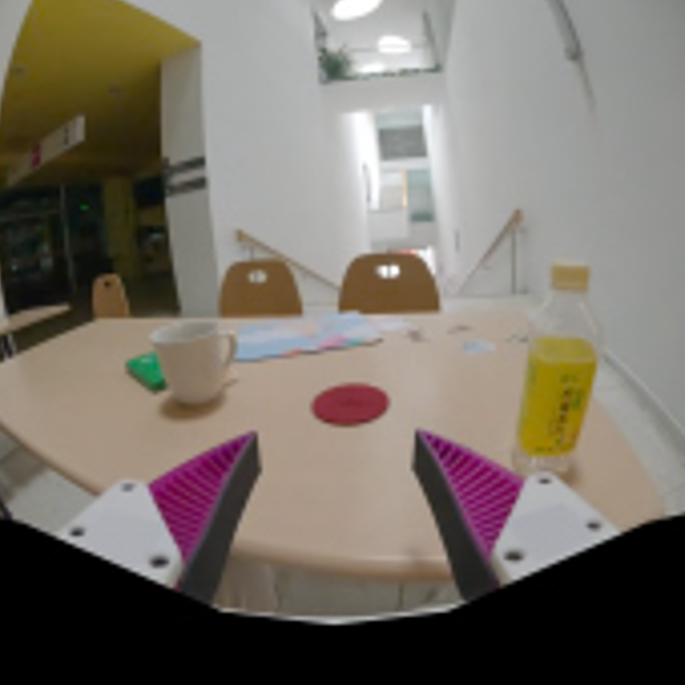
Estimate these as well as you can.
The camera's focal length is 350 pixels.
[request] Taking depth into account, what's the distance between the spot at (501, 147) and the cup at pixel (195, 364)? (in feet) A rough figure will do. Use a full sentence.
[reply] The direct distance between the spot at (501, 147) and the cup at pixel (195, 364) works out to 14 feet.
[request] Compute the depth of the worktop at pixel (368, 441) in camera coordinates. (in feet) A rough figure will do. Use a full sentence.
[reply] The photo places the worktop at pixel (368, 441) at a depth of 1 foot.
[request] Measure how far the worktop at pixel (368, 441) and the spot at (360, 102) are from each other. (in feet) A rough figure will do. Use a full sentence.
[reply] The direct distance between the worktop at pixel (368, 441) and the spot at (360, 102) works out to 22 feet.
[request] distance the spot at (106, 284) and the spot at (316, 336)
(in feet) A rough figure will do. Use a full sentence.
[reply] A straight line from the spot at (106, 284) to the spot at (316, 336) would be 6 feet long.
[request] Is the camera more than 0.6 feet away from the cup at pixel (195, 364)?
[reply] yes
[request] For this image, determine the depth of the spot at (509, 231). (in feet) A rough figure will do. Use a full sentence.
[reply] The spot at (509, 231) lies at roughly 12 feet from the camera.
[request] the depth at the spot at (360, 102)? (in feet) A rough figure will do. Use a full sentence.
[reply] In this image, the depth of the spot at (360, 102) is roughly 18 feet.
